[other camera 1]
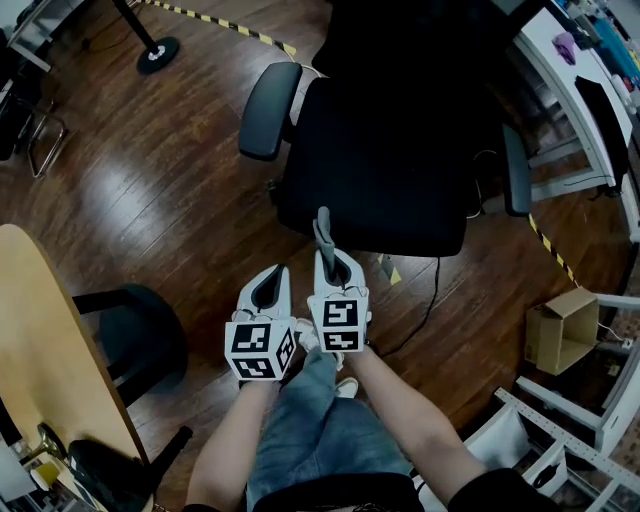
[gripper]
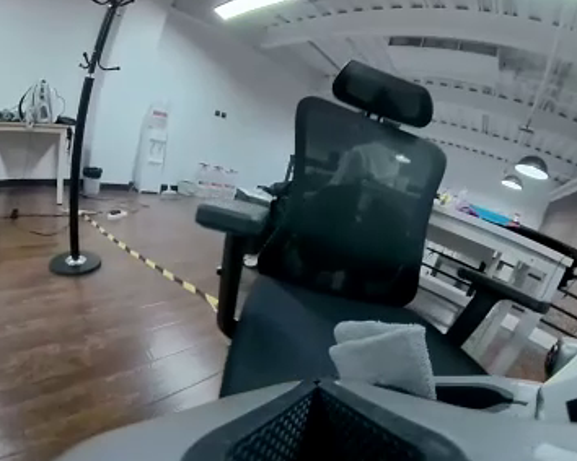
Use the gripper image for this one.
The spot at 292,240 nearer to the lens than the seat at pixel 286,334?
no
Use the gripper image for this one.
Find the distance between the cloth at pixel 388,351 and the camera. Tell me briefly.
Roughly 0.14 m from the viewpoint.
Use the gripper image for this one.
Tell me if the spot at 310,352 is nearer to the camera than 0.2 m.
no
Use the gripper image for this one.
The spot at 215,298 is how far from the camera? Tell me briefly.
Looks like 1.24 m.
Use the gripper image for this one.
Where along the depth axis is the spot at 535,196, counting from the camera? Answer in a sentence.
I'd estimate 3.90 m.
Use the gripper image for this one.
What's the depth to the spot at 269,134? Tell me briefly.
Estimated at 4.68 m.
